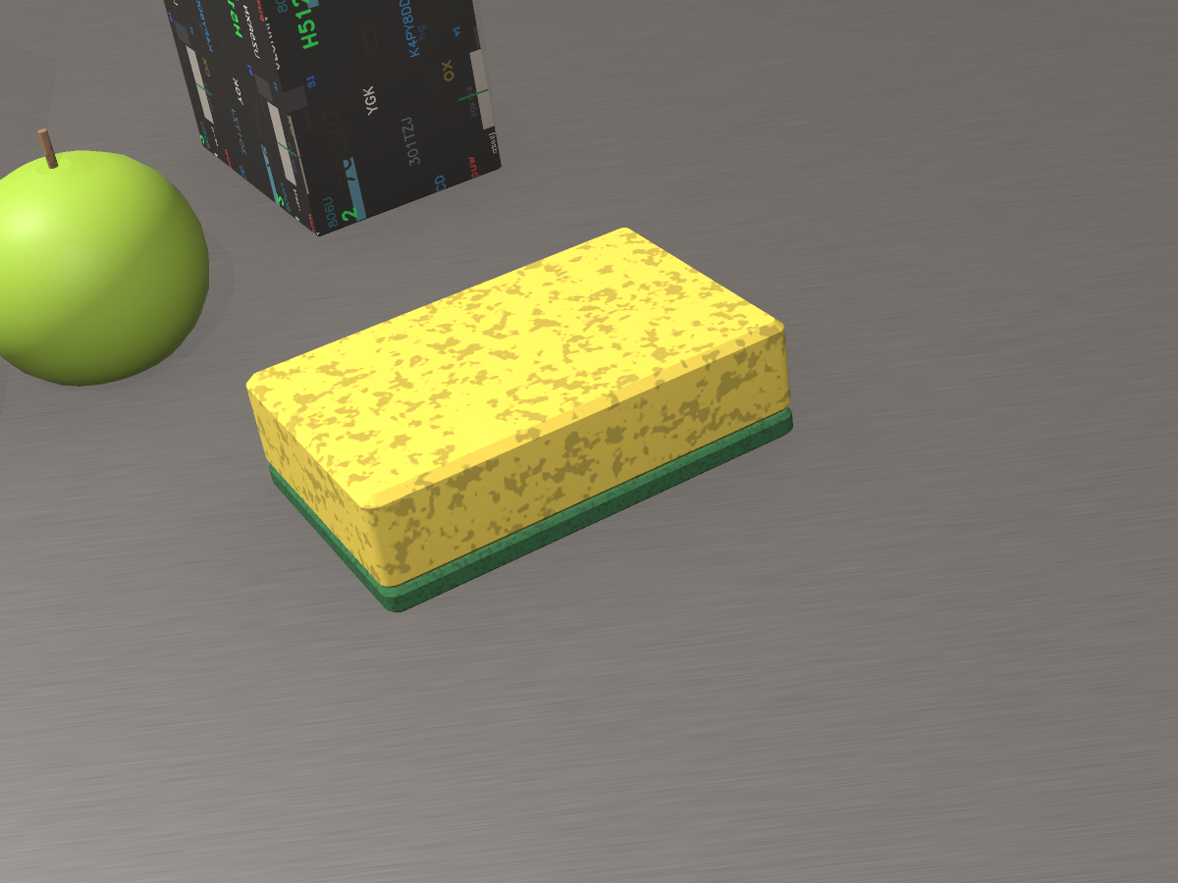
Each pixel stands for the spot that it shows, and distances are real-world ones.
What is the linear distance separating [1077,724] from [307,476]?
17.6 centimetres

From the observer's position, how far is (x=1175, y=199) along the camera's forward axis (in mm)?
510

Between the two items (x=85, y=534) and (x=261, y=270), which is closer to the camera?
(x=85, y=534)

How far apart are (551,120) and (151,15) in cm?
23.4

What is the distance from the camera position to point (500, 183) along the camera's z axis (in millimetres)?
579

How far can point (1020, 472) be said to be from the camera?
41.3 centimetres

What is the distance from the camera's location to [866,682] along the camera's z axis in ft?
1.19

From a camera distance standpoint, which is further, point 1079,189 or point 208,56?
point 208,56

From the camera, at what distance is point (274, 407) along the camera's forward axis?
1.388 feet

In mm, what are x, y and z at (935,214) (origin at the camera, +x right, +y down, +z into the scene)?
(97, -64, 522)

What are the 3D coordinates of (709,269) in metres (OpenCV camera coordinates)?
(0.033, -0.048, 0.513)

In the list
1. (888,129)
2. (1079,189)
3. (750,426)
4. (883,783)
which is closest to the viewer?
(883,783)

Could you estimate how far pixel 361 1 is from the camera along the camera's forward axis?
0.54 metres

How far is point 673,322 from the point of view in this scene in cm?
42.9

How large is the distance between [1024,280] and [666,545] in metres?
0.14

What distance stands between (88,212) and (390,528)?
0.14m

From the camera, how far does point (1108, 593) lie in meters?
0.38
